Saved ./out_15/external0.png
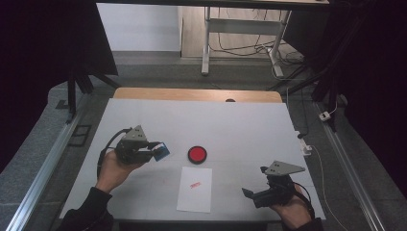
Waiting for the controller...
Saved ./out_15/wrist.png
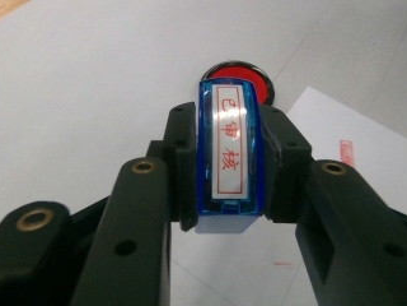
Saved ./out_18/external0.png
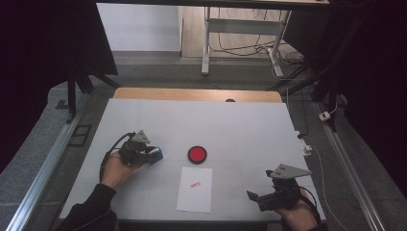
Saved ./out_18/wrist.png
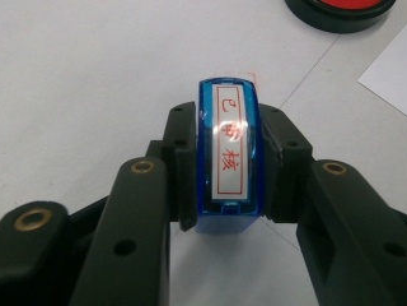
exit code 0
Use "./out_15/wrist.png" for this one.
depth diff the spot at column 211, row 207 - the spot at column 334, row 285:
3 centimeters
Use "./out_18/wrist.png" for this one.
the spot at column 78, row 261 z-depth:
7 centimeters
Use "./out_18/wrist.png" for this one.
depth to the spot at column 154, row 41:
17 centimeters
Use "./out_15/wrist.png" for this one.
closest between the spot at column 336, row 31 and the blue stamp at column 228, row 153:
the blue stamp at column 228, row 153
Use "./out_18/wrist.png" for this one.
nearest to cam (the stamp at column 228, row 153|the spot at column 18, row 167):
the stamp at column 228, row 153
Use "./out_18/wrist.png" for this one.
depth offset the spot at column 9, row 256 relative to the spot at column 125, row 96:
-10 centimeters
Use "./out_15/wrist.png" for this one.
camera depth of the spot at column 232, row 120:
10 centimeters
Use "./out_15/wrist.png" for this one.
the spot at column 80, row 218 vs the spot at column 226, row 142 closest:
the spot at column 80, row 218
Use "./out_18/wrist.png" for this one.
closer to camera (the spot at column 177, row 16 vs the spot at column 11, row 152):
the spot at column 11, row 152
